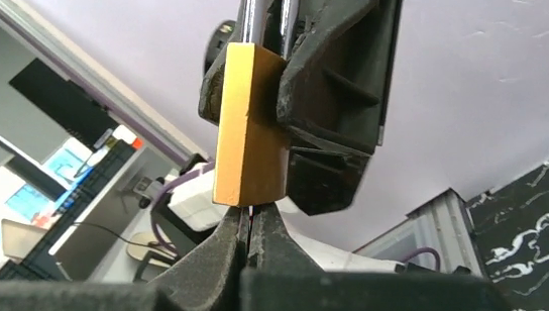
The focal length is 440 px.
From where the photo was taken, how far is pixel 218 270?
0.274ft

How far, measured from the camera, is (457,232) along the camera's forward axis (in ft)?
2.25

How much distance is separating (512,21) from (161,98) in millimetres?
552

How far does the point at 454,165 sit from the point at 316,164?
49.9cm

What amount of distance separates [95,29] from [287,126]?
0.68 metres

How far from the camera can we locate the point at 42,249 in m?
2.27

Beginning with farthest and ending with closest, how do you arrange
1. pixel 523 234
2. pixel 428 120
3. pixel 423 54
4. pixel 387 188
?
pixel 387 188 → pixel 428 120 → pixel 423 54 → pixel 523 234

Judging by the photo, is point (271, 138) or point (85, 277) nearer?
point (271, 138)

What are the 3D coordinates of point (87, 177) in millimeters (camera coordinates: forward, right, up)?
(2774, -1188, -138)

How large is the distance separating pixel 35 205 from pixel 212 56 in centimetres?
294.6

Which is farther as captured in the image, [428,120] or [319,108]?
[428,120]

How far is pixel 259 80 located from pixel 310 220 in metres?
0.75

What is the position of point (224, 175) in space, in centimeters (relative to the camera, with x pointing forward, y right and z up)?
(12.4, -1.4, -0.6)

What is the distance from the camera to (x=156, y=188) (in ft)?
3.10

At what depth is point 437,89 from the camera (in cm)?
66.9

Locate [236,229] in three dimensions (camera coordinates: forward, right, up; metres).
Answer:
(0.111, -0.010, -0.019)

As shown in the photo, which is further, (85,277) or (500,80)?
(85,277)

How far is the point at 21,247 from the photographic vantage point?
7.271 ft

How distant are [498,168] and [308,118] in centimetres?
68.8

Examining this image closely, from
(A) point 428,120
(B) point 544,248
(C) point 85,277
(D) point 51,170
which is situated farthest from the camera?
(D) point 51,170

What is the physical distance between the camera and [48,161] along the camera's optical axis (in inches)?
118.63

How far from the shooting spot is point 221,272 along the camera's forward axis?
8.3 centimetres

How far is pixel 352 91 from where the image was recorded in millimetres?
180
